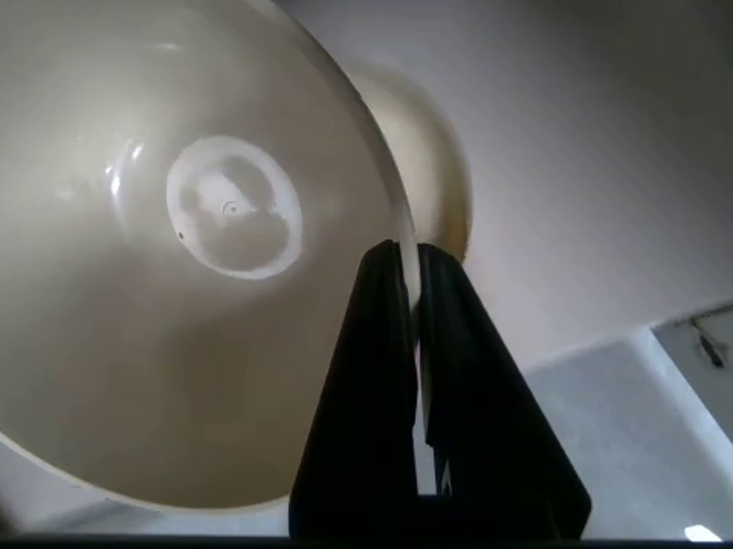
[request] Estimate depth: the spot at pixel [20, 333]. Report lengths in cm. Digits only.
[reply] 16.7
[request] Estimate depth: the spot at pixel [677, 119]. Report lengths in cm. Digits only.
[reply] 18.6
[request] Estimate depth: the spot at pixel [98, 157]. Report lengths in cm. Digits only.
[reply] 18.0
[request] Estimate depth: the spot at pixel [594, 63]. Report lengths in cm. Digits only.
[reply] 20.0
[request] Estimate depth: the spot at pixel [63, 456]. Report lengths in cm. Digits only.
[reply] 16.0
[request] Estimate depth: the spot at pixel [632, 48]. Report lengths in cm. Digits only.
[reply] 19.5
